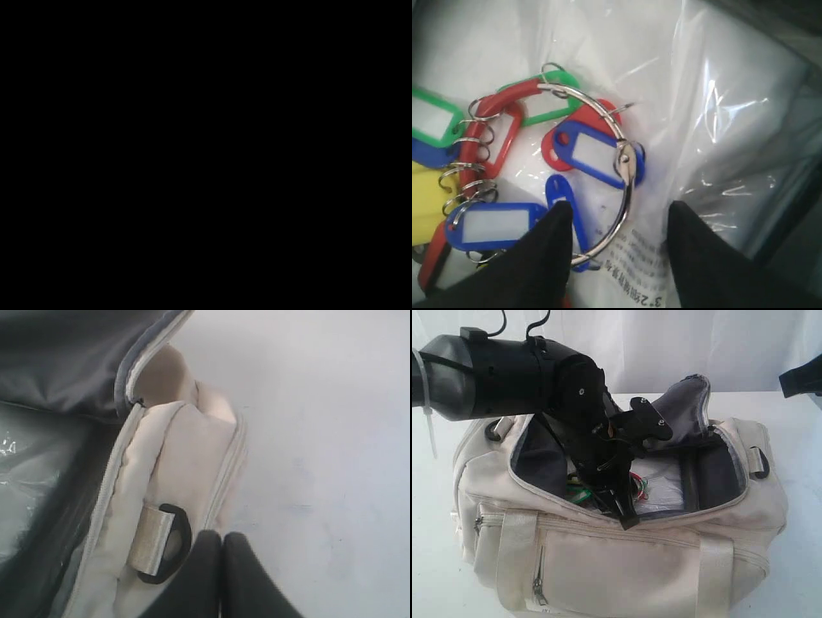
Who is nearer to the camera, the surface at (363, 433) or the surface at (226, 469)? The surface at (226, 469)
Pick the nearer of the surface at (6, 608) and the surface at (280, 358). The surface at (6, 608)
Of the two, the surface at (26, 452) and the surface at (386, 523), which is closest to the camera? The surface at (26, 452)
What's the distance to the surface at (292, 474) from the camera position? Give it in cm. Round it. About 48 cm
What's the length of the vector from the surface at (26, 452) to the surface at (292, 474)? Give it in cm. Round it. About 28 cm
